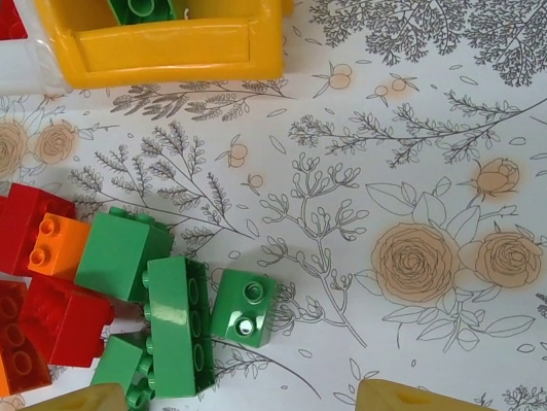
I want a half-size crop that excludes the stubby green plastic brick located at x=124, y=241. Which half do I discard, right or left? left
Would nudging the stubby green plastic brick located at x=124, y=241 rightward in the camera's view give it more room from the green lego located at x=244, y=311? no
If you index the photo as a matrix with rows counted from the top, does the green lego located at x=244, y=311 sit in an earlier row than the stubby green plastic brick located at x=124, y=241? no
